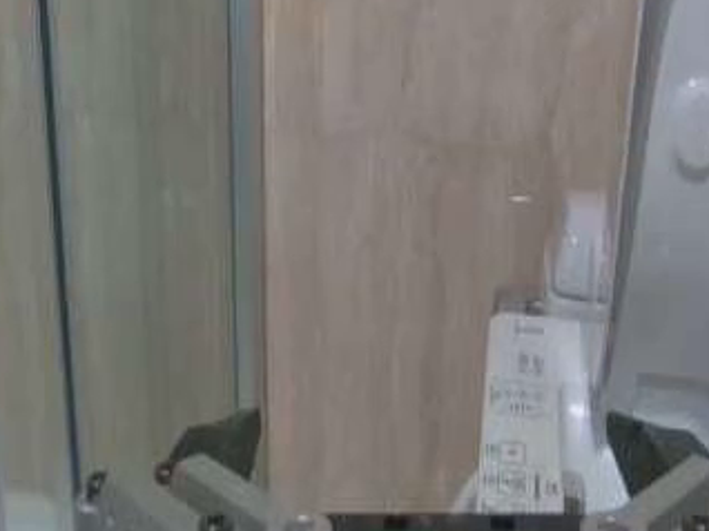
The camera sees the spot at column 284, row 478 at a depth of 41.6 inches.
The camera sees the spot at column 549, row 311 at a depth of 27.9 inches.
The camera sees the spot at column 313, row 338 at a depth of 39.7 inches.
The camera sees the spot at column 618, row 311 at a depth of 21.5 inches.
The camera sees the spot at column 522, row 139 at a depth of 34.8 inches.
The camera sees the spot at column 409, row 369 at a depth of 38.7 inches.
